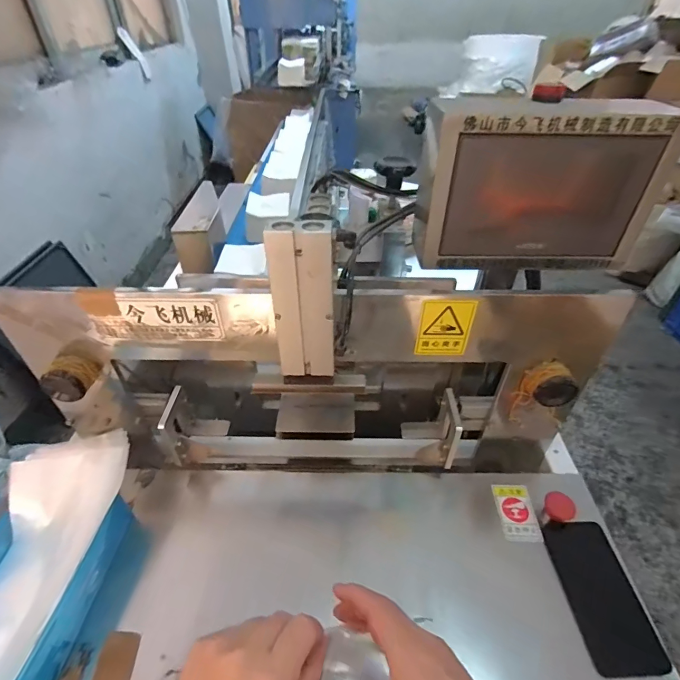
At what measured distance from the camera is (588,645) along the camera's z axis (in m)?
0.438

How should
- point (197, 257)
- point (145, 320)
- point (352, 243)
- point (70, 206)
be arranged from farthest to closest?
1. point (70, 206)
2. point (197, 257)
3. point (145, 320)
4. point (352, 243)

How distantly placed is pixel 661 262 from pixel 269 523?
93.04 inches

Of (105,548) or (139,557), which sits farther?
(139,557)

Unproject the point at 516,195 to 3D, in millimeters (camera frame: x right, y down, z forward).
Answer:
(183, -149, 412)

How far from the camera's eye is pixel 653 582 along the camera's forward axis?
1.189 metres

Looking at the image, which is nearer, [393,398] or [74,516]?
[74,516]

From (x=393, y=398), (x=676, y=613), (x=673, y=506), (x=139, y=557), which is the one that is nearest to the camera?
(x=139, y=557)

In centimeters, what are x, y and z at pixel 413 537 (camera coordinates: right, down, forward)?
(11.9, 31.9, 63.1)

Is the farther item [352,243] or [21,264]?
[21,264]

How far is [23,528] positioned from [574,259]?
0.721 metres

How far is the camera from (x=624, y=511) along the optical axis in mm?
1317

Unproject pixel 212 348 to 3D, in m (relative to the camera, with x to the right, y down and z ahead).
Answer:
(-0.164, 0.012, 0.510)

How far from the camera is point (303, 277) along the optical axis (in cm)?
38.4

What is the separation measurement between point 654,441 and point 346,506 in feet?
4.351

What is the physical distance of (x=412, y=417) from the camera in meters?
0.709

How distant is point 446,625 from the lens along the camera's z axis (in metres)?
0.542

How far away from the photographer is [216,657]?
24.5cm

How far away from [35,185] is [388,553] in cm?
176.6

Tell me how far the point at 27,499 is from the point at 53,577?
0.388 ft

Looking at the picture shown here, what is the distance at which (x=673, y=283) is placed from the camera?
6.280ft

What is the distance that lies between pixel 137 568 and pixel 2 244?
1418mm

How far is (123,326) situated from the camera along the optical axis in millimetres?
458
